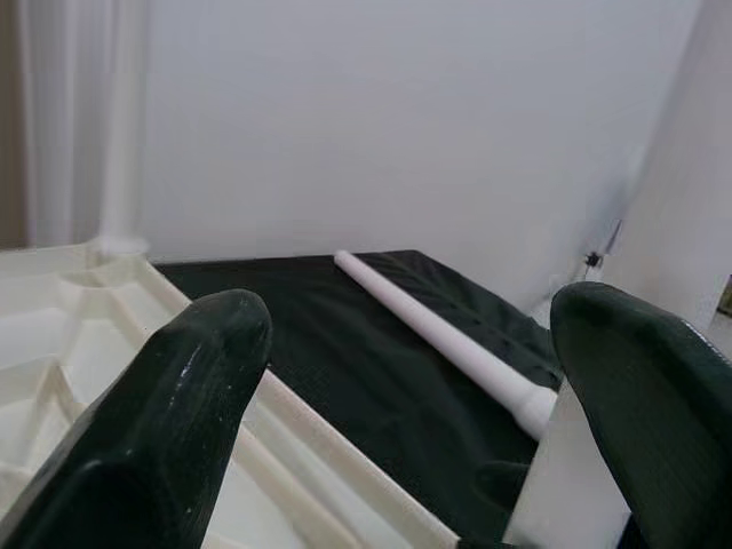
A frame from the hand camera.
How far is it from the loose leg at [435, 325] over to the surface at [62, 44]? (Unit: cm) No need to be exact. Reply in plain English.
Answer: Taking depth into account, the loose leg at [435, 325] and the surface at [62, 44] are 48 cm apart.
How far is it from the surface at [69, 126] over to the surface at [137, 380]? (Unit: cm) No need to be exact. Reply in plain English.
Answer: Taking depth into account, the surface at [69, 126] and the surface at [137, 380] are 52 cm apart.
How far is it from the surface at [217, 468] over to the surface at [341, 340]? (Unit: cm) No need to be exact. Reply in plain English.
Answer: Taking depth into account, the surface at [217, 468] and the surface at [341, 340] are 45 cm apart.
